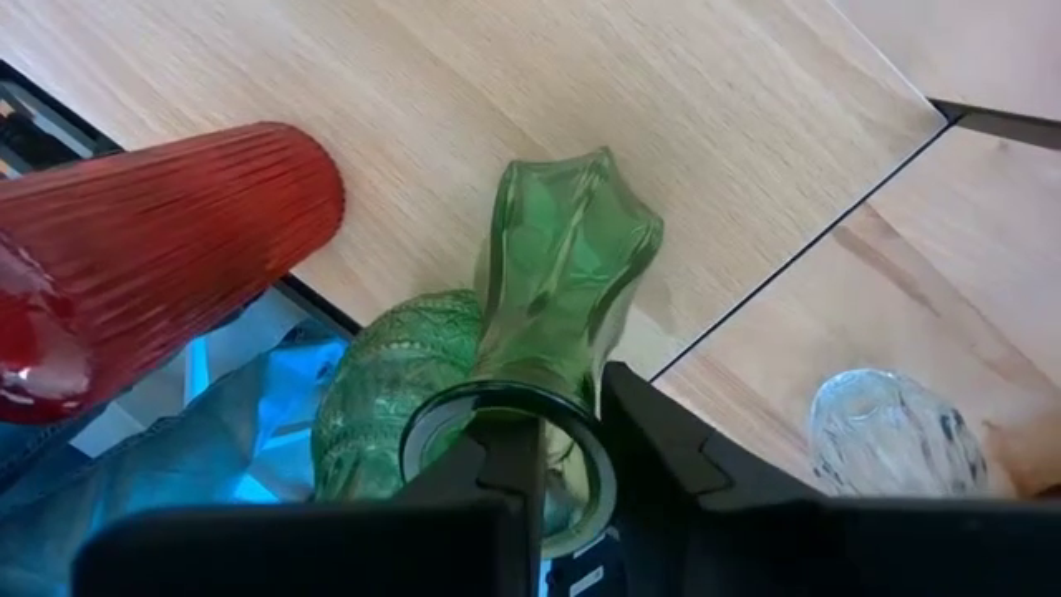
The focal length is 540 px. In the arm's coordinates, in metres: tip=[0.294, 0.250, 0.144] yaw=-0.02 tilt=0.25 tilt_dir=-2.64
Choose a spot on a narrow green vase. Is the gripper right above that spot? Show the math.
Narrow green vase: pixel (556, 299)
Where the gripper would land: (580, 385)
Error right in the picture ≈ -0.007 m
Error up in the picture ≈ 0.012 m
Picture right, in the arm's axes = (cos(yaw), sin(yaw)) = (cos(-0.02), sin(-0.02)) = (1.000, -0.020)
Picture up, in the arm's axes = (-sin(yaw), cos(yaw)) = (0.020, 1.000)
Move = error right × picture right + error up × picture up = -0.007 × (1.000, -0.020) + 0.012 × (0.020, 1.000) = (-0.007, 0.012) m
New position = tip + move = (0.294, 0.250) + (-0.007, 0.012) = (0.287, 0.262) m
Length of the move = √((-0.007)² + 0.012²) = 0.014 m
Lined up (within 0.02 m)? 0.014 < 0.02, so yes
